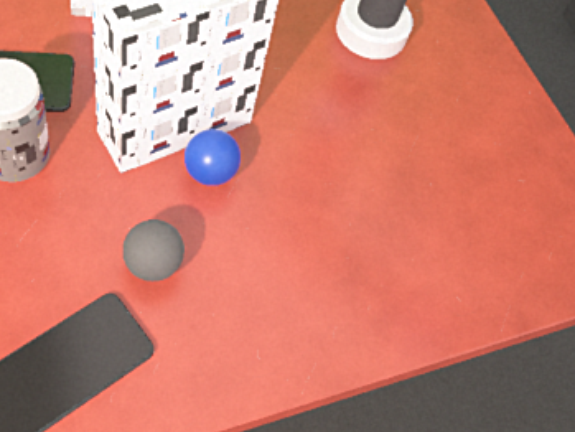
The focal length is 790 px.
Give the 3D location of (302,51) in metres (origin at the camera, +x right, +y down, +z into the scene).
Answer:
(0.017, -0.191, 0.919)

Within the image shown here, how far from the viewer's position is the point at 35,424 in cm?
65.5

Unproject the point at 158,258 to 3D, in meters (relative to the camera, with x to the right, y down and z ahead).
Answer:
(-0.114, 0.037, 0.702)

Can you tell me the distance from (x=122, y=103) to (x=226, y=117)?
0.147 meters

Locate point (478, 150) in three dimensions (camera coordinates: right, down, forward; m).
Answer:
(0.212, -0.073, 0.890)

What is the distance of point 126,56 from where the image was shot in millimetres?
646

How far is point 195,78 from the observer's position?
72.8 cm

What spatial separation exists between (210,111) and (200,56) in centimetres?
9.4

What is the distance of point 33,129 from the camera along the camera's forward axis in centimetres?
71.3

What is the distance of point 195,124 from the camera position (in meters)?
0.795

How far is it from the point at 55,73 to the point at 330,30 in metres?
0.328

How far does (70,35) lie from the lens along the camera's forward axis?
0.873m

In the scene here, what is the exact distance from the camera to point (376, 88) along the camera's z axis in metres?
0.911

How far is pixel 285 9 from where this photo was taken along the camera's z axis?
37.39 inches

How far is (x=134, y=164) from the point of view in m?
0.794
